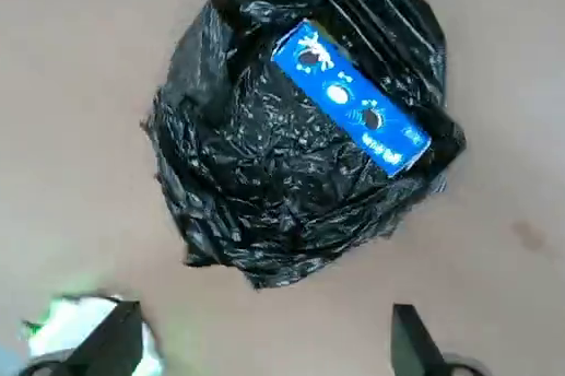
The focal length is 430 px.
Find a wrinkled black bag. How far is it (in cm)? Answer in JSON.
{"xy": [271, 192], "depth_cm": 53.3}
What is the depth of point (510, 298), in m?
0.538
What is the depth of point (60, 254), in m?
0.645
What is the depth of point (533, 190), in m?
0.483
